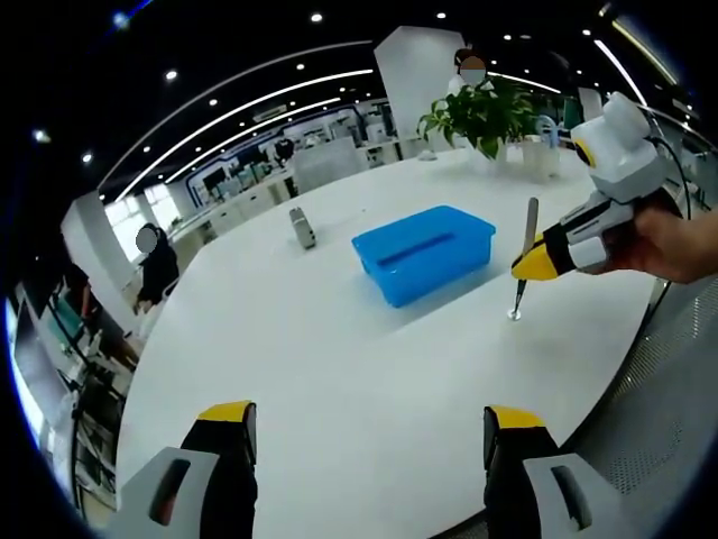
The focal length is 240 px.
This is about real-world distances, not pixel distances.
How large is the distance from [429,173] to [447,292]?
0.63 meters

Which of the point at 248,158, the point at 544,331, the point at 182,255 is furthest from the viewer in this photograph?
the point at 248,158

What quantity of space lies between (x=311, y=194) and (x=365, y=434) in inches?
37.68

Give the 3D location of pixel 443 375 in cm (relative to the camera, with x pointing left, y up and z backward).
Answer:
(-6.5, -7.7, -20.2)

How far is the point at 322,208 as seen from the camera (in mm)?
702

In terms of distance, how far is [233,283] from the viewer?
0.47 metres

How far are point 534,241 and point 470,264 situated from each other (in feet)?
0.36

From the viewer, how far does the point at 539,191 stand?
0.46m

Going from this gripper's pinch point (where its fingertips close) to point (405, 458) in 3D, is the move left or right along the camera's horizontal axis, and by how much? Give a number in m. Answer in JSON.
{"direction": "right", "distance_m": 0.022}

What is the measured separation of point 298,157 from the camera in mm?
1355

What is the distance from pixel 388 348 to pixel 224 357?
0.24 meters

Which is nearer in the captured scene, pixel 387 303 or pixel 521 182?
pixel 387 303

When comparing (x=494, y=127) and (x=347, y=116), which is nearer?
(x=494, y=127)

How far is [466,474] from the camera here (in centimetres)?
12.8

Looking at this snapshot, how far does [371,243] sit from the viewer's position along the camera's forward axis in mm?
345

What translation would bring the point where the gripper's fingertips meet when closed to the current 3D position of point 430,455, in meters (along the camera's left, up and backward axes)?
(-0.041, -0.068, -0.033)

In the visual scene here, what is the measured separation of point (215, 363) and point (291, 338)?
137 mm

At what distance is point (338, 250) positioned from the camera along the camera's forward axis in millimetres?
442

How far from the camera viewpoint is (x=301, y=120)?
392.8 centimetres

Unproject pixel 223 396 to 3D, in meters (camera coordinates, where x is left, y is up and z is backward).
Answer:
(0.189, -0.134, -0.237)

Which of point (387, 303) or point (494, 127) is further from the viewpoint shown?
point (494, 127)

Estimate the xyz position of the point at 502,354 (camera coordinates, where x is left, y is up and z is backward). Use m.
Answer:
(-0.123, -0.060, -0.198)

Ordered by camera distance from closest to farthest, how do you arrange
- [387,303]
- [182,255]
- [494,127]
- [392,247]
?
1. [387,303]
2. [392,247]
3. [494,127]
4. [182,255]

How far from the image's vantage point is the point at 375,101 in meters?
4.00

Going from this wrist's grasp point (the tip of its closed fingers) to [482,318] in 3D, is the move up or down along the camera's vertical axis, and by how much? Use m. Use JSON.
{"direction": "up", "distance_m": 0.029}

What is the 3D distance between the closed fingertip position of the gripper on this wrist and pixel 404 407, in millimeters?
87

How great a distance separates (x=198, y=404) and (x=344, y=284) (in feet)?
0.93
